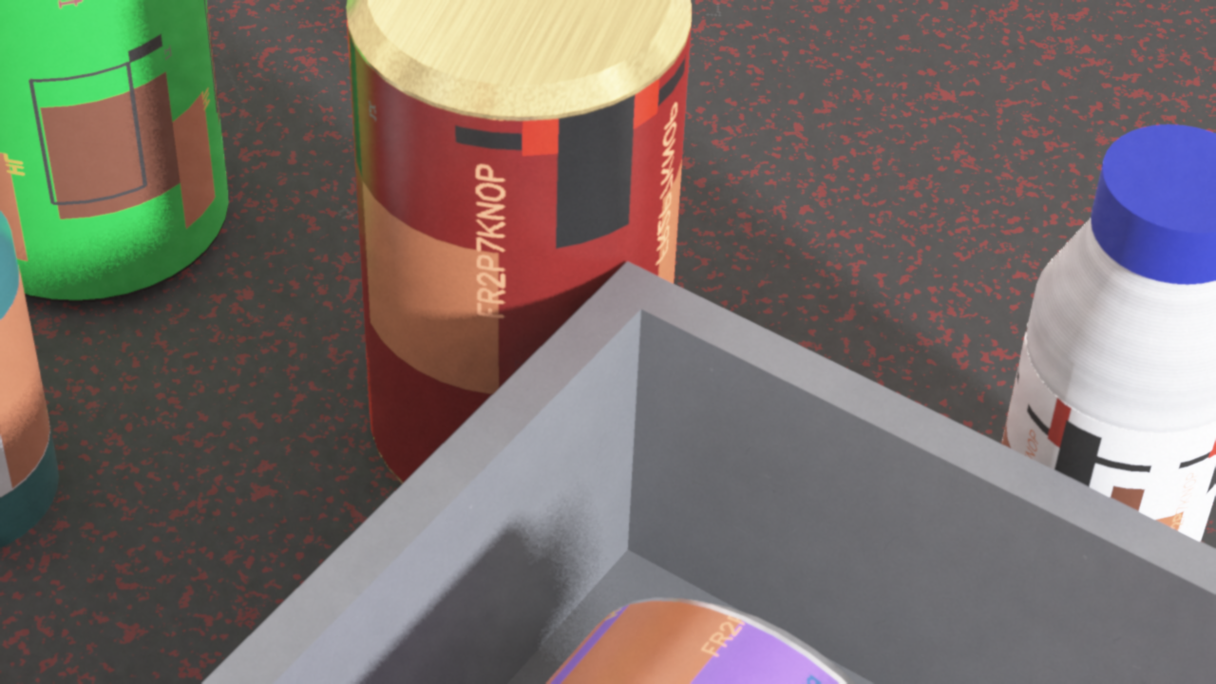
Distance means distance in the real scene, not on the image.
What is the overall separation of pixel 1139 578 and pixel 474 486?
0.392 ft

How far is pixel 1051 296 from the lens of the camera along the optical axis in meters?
0.459

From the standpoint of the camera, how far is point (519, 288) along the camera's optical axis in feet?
1.532

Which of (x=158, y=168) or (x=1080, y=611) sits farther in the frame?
(x=158, y=168)

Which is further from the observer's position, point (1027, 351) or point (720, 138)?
point (720, 138)

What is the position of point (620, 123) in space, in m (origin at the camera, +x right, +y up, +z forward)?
(0.002, 0.040, 0.446)

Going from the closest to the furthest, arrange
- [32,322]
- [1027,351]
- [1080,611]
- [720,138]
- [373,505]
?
1. [1080,611]
2. [1027,351]
3. [373,505]
4. [32,322]
5. [720,138]

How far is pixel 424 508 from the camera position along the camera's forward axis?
425 mm

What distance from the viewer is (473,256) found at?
1.517 feet

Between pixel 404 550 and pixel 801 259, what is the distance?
0.194 m

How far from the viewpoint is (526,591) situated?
1.558 ft

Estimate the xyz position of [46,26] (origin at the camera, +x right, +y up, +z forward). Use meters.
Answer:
(-0.118, 0.066, 0.504)

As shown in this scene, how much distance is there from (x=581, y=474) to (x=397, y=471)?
2.54 inches

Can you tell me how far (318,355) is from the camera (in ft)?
1.827

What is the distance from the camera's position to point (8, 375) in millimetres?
487

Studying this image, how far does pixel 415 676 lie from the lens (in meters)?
0.446

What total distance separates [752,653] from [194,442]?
0.180 m
